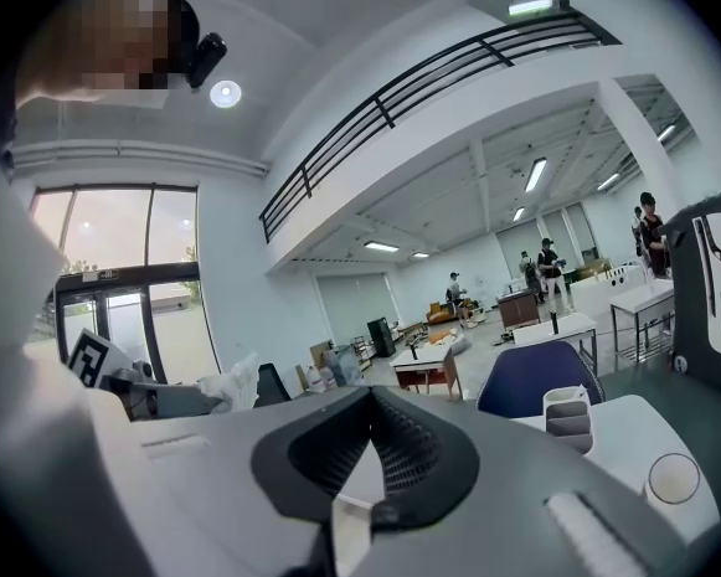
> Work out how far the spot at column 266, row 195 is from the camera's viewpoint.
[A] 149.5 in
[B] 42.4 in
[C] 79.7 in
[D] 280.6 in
[A]
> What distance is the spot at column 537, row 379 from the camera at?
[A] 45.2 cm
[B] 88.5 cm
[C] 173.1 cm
[A]
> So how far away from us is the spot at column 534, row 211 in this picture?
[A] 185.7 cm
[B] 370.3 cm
[B]
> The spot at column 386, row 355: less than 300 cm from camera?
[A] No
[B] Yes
[A]
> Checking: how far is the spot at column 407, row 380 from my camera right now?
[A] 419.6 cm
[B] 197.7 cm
[B]
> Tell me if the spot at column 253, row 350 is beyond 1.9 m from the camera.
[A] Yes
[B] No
[A]
